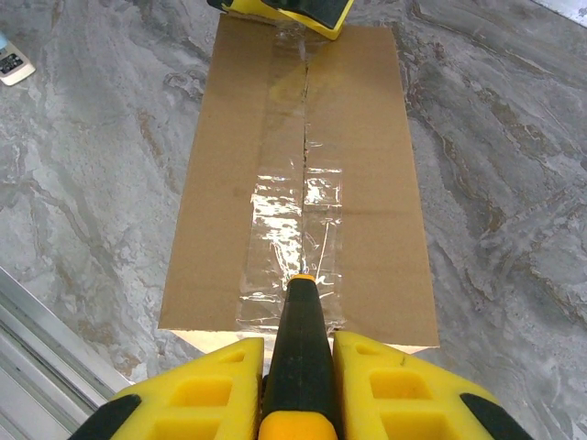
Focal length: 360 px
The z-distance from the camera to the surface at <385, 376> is 7.2 centimetres.
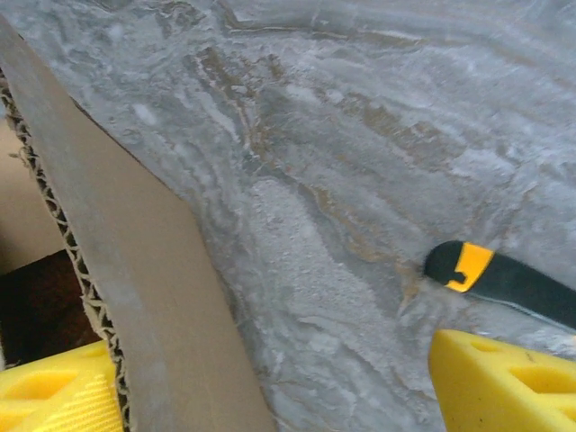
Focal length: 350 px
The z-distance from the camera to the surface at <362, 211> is 30.7 centimetres.
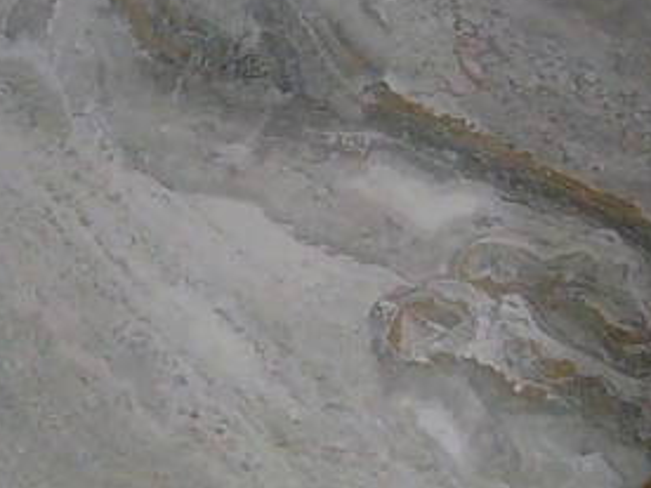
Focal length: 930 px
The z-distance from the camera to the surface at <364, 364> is 25.6 centimetres.
